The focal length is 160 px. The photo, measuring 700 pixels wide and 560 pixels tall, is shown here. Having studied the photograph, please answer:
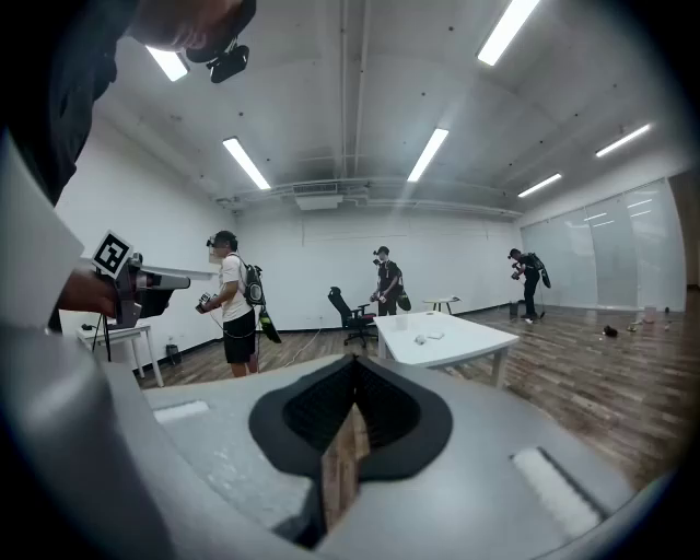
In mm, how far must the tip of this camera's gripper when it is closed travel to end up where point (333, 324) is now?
3587

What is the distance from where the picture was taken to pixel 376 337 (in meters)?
2.903

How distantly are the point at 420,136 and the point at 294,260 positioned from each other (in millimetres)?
3450

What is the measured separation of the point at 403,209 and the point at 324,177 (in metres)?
1.893

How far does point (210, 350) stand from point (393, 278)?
3.510 m

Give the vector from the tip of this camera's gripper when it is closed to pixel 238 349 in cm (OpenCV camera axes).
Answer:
(-95.5, 51.7, 104.7)

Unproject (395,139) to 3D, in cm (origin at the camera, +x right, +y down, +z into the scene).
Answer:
(68.9, -245.7, 235.6)

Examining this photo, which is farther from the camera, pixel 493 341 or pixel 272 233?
pixel 272 233

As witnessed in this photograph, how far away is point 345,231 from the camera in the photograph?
3.566 m

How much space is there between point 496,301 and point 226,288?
543.7 cm

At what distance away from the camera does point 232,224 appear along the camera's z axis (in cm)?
324.4

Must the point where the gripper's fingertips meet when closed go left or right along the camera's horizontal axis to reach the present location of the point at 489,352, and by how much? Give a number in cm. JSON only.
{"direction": "right", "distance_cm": 56.2}

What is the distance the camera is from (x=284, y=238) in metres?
3.487

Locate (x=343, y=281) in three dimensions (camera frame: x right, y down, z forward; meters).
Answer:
(-0.252, 0.027, 3.555)

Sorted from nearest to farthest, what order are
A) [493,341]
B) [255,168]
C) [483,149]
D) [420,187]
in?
1. [493,341]
2. [255,168]
3. [483,149]
4. [420,187]

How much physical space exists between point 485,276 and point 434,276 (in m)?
1.516

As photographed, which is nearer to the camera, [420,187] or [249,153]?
[249,153]

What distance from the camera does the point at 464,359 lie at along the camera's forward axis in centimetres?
54.3

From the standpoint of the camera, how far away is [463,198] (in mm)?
3535

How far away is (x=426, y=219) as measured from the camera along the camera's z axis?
144.41 inches

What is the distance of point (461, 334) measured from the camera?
0.754 metres

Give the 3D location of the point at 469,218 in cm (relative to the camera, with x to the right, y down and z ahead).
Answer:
(297.5, -162.7, 371.8)

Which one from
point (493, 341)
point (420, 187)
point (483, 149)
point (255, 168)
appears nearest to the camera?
point (493, 341)

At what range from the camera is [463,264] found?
3675 millimetres

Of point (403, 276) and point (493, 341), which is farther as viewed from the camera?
point (403, 276)

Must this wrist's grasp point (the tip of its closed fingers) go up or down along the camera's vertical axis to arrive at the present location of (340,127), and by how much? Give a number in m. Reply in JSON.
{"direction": "up", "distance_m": 2.262}

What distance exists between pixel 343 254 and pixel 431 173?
2.741 meters
